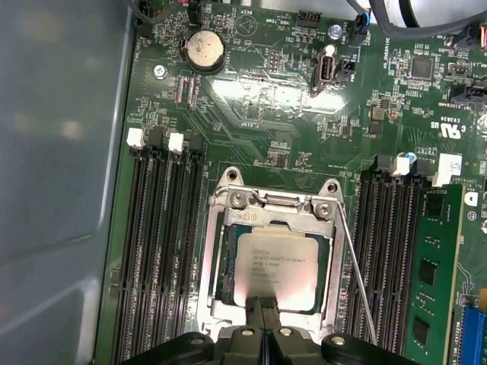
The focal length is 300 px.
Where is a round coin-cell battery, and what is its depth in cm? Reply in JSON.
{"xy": [206, 50], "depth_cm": 16.1}
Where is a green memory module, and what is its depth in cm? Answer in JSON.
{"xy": [428, 281], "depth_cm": 14.8}
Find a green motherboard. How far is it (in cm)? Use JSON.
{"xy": [252, 114], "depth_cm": 16.8}
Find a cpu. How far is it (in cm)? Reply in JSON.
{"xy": [278, 262], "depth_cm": 15.8}
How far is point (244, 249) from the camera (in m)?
0.157
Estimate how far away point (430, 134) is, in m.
0.170
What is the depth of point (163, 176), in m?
0.163
